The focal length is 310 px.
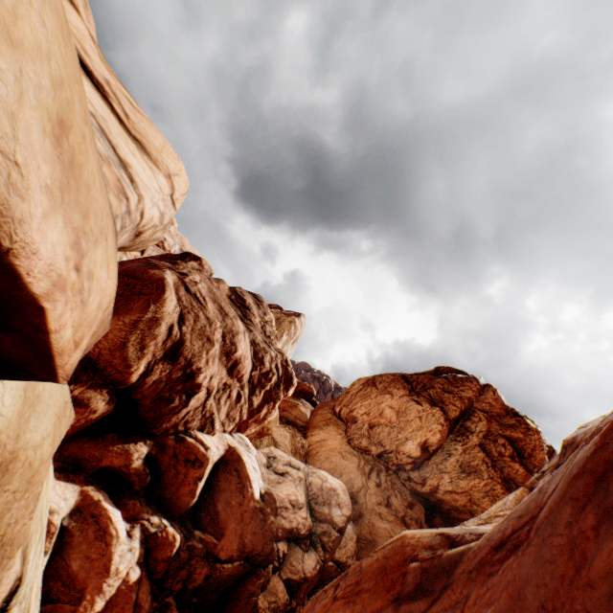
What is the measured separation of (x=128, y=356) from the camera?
13.2m

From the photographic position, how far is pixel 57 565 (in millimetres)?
10602

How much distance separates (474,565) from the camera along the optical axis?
15.8ft

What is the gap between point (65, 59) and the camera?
4.26ft

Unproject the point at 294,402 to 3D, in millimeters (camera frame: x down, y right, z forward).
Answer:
(14859, -1848, 47312)

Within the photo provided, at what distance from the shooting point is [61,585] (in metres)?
10.3

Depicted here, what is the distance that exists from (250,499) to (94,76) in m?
17.3

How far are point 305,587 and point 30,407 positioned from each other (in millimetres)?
29871

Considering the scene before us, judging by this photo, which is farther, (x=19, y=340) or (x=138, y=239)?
(x=138, y=239)

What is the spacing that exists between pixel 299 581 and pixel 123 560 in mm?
18294

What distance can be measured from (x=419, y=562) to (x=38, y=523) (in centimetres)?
675

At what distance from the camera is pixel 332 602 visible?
20.7 feet

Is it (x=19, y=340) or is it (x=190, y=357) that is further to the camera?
(x=190, y=357)

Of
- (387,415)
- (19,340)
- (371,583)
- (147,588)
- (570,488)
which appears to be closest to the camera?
(19,340)

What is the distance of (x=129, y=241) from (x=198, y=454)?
13.7 metres

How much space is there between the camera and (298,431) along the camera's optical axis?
4119 cm

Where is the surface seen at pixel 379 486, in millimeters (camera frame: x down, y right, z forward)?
(19537, 7971, 33344)

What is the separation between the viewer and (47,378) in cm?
135

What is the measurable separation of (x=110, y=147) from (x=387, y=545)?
9.26 m

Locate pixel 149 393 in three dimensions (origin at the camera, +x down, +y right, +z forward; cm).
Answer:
(406, -733, 1435)

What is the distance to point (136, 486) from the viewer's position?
525 inches

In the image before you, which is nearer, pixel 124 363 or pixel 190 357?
pixel 124 363

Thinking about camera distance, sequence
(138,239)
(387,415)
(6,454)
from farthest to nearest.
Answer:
(387,415)
(138,239)
(6,454)
